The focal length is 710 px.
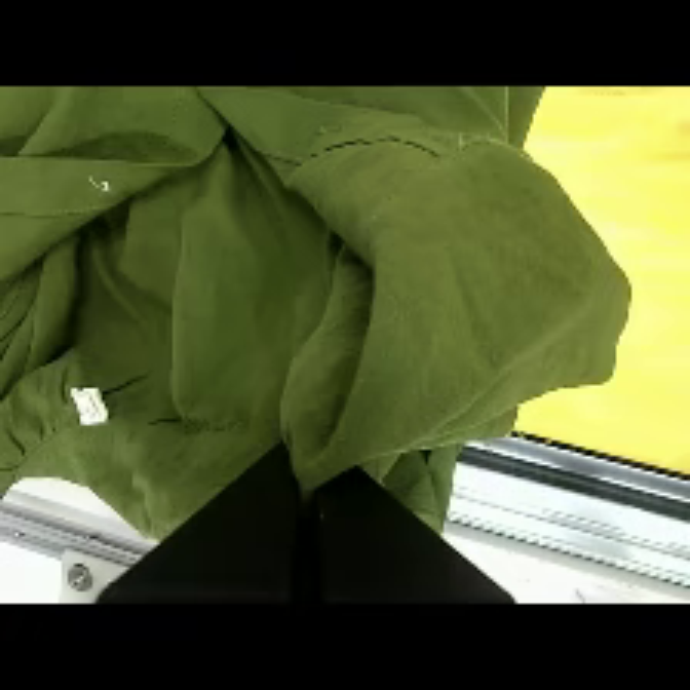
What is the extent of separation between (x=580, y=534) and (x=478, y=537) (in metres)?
0.059

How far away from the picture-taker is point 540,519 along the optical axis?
0.430m

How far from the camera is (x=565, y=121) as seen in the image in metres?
0.360

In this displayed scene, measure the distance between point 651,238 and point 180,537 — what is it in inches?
13.21

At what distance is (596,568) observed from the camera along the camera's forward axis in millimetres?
429

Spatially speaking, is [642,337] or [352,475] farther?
[642,337]

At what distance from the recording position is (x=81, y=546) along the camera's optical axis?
1.721ft

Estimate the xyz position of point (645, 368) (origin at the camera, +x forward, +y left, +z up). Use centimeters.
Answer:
(38.5, -18.8, 0.8)

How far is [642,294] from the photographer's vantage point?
374 mm

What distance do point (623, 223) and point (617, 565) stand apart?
202mm

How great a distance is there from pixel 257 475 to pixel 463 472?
1.036 feet

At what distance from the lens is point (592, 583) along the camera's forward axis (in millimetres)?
432

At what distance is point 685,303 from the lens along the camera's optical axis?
1.211 ft

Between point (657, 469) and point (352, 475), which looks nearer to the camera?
point (352, 475)

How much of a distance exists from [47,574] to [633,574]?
41.0 cm

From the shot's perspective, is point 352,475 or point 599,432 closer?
point 352,475

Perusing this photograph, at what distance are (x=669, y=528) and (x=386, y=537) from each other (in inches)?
14.50

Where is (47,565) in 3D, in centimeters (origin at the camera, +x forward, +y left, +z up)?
(53.8, 19.1, -13.9)

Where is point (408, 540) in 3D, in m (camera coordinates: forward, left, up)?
(0.106, -0.016, -0.024)

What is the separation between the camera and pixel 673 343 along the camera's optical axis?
0.377 m

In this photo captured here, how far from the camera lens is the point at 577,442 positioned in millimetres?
409
